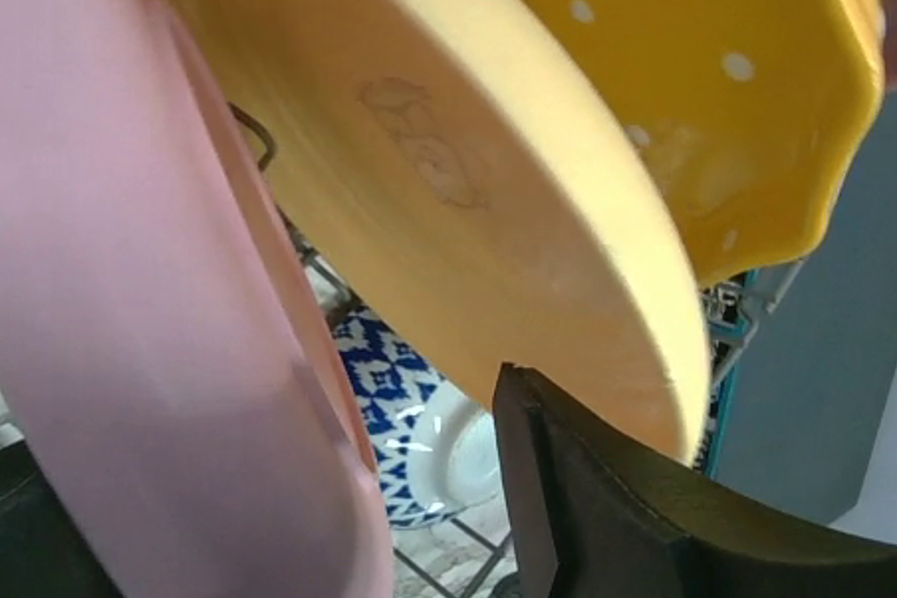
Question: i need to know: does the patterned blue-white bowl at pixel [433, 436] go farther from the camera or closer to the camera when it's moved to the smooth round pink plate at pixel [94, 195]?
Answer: closer

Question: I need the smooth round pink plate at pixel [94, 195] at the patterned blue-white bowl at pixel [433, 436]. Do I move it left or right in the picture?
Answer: right

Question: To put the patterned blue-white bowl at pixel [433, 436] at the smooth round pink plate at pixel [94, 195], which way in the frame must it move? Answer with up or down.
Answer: up

